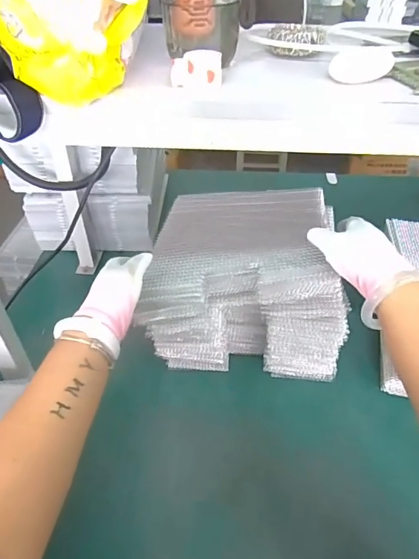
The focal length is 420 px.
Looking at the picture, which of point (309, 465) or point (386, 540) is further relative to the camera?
point (309, 465)

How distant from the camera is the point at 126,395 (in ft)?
2.182

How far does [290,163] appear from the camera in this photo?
261.2cm

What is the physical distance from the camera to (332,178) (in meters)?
1.152

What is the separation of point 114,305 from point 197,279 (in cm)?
13.9

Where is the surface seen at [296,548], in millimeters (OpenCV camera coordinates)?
(104, 319, 501)

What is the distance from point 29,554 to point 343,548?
0.364 m

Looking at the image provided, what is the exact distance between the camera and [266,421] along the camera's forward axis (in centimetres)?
63.4

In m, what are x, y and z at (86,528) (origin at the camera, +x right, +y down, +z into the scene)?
(-0.135, 0.274, 0.464)

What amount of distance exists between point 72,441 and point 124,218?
0.560 meters

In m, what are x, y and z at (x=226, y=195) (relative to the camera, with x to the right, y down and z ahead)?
(0.033, -0.160, 0.806)

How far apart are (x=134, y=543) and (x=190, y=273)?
1.078 feet

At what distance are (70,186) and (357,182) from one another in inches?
29.05

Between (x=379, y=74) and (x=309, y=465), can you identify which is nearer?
(x=379, y=74)

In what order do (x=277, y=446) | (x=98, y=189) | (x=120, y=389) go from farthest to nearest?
1. (x=98, y=189)
2. (x=120, y=389)
3. (x=277, y=446)

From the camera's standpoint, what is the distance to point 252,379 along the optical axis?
0.682 m

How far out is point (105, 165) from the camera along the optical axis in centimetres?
67.7

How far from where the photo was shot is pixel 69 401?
389mm

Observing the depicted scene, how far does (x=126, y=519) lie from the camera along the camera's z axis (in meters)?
0.487

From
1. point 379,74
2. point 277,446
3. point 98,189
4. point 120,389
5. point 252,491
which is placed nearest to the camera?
point 379,74

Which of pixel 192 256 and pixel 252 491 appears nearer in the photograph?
pixel 252 491

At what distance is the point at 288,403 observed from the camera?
651mm

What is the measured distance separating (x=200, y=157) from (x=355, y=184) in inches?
59.35
